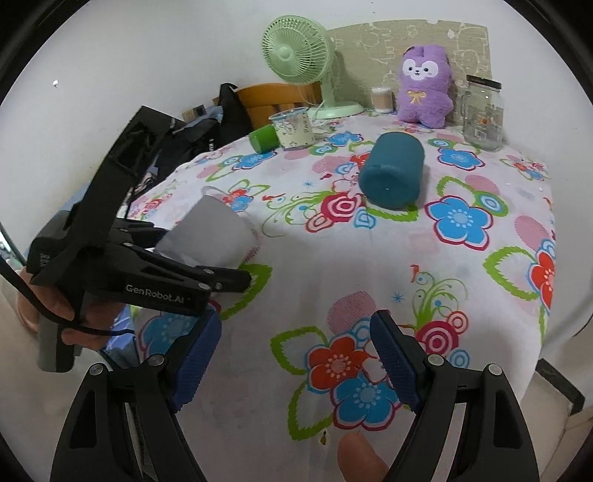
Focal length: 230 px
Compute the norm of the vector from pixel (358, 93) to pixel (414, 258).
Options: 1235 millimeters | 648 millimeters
648 millimeters
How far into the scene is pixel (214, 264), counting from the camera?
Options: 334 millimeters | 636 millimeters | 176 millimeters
176 millimeters
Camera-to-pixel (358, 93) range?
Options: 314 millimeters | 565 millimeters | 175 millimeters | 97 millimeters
565 millimeters
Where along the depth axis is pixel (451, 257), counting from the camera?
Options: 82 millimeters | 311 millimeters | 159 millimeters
159 millimeters
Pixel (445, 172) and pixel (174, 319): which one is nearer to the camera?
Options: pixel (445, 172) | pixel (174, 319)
pixel (174, 319)
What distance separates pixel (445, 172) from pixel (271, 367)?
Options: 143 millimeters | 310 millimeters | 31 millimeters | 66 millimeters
310 millimeters
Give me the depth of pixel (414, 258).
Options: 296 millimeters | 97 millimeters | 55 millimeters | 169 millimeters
169 millimeters
